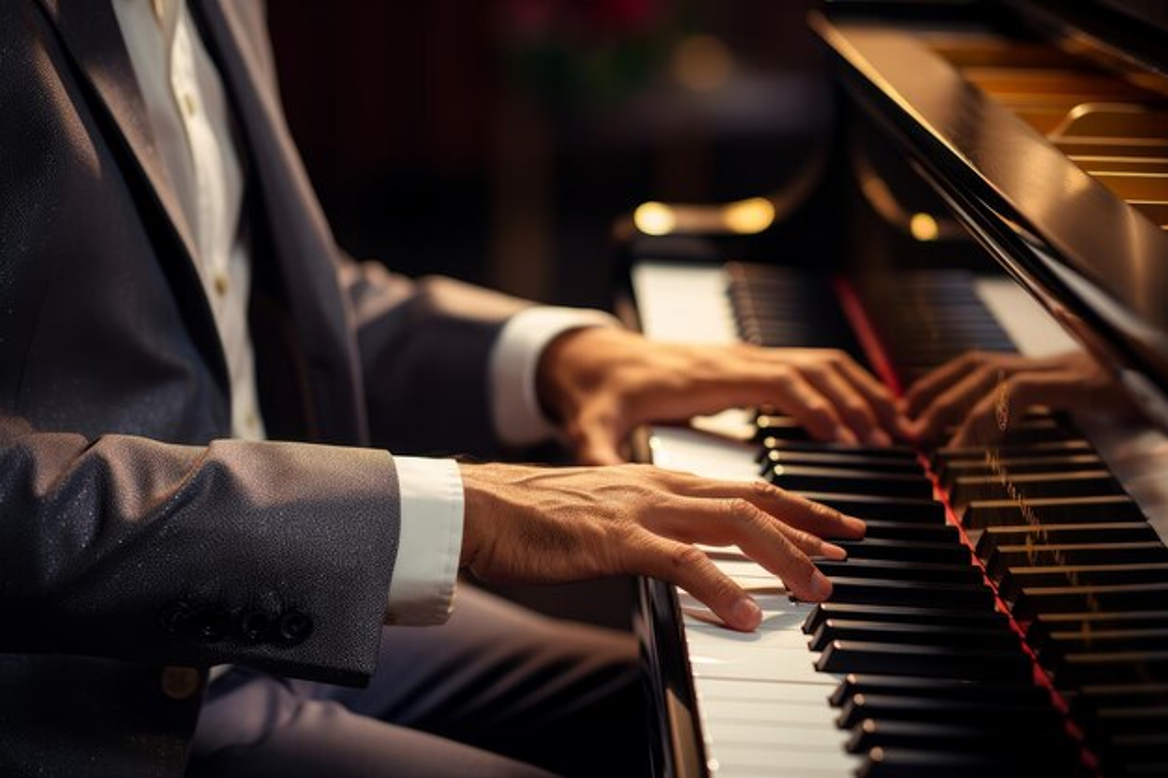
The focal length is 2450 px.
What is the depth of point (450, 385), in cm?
140.4
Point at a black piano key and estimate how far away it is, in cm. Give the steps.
Position in the image: (952, 713)
Opposite edges: (844, 708), (1062, 719)
Size in the image = √((1062 - 844)² + (719 - 708)²) = 218 px
Physical size ≈ 8.6 cm
Depth = focal length · physical size / size in the image = 2450 · 8.6 / 218 = 96.7 cm
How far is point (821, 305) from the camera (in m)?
1.447
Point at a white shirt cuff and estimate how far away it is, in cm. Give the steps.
Position in the image: (426, 541)
Opposite edges: (420, 624), (433, 459)
Size in the image = √((433 - 420)² + (624 - 459)²) = 166 px
Physical size ≈ 7.0 cm
Depth = focal length · physical size / size in the image = 2450 · 7.0 / 166 = 103.3 cm
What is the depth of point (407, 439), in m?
1.439
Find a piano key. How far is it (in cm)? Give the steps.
Position in the image: (956, 739)
Opposite edges: (851, 734), (1075, 747)
Size in the image = √((1075 - 851)² + (747 - 734)²) = 224 px
Physical size ≈ 8.7 cm
Depth = focal length · physical size / size in the image = 2450 · 8.7 / 224 = 95.2 cm
